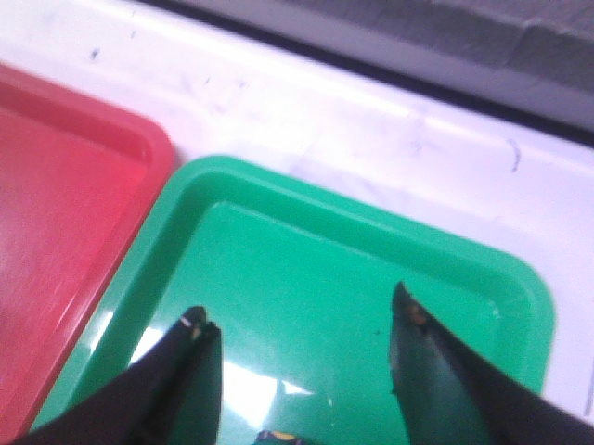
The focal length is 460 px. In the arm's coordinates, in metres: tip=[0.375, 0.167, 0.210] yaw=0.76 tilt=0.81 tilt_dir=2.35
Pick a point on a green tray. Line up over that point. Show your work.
Green tray: at (293, 264)
Where the gripper would land: (314, 393)
Error right in the image: about -0.011 m
Error up in the image: about 0.080 m
Image right, in the arm's axes = (cos(yaw), sin(yaw)) = (cos(0.76), sin(0.76)) = (0.725, 0.689)
Image up, in the arm's axes = (-sin(yaw), cos(yaw)) = (-0.689, 0.725)
Move = error right * image right + error up * image up = -0.011 * (0.725, 0.689) + 0.080 * (-0.689, 0.725) = (-0.063, 0.050) m
Goal = tip + move = (0.375, 0.167) + (-0.063, 0.050) = (0.312, 0.217) m
Distance to move = sqrt((-0.063)^2 + 0.050^2) = 0.080 m
Lined up already (within 0.02 m)? 0.080 >= 0.02, so no
